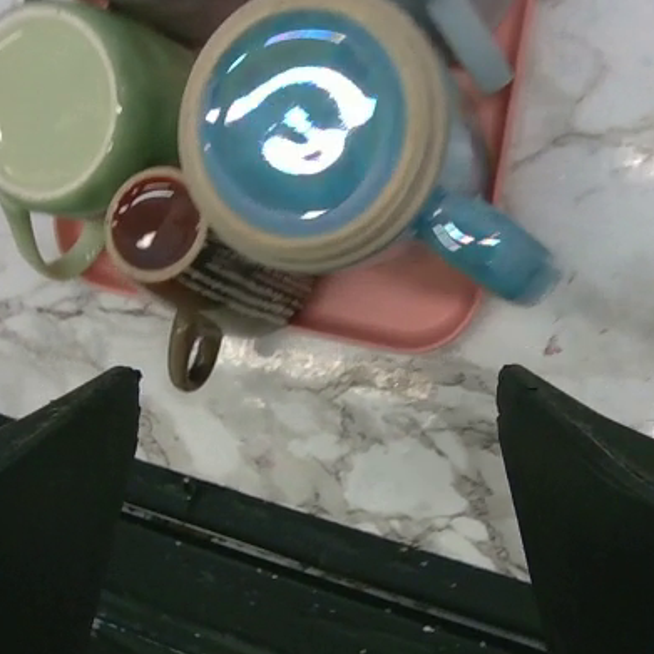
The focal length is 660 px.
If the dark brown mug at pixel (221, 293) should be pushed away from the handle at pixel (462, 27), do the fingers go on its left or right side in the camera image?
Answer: Right.
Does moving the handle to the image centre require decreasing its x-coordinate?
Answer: Yes.
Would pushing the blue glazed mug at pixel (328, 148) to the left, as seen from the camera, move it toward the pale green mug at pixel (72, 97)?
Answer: Yes.
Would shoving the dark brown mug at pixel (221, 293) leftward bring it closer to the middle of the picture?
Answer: No.
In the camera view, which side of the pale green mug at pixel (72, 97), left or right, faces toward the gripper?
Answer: Right.
